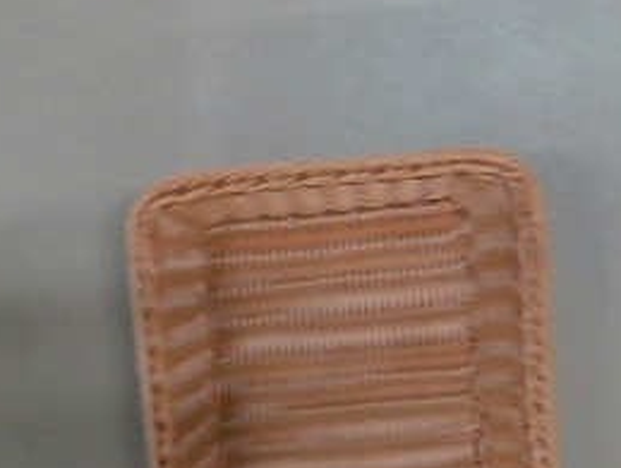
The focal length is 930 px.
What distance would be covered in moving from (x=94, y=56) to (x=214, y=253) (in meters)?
0.146

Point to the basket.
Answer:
(348,423)

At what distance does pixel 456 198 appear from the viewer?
0.588m

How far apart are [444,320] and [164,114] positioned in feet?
0.737

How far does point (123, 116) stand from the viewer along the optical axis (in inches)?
23.71

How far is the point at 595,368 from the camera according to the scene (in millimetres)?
605

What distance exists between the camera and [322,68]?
594 millimetres

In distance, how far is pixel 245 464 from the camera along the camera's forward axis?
0.619 metres

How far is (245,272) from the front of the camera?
60.7cm

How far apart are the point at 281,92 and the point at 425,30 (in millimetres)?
100

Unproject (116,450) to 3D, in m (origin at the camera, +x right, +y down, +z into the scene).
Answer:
(-0.128, 0.143, 0.624)

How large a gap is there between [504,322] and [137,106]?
0.883 ft

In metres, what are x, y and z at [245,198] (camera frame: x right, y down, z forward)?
(-0.040, -0.022, 0.585)

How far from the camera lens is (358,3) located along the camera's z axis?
0.589 meters

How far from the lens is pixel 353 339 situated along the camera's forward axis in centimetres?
60.8
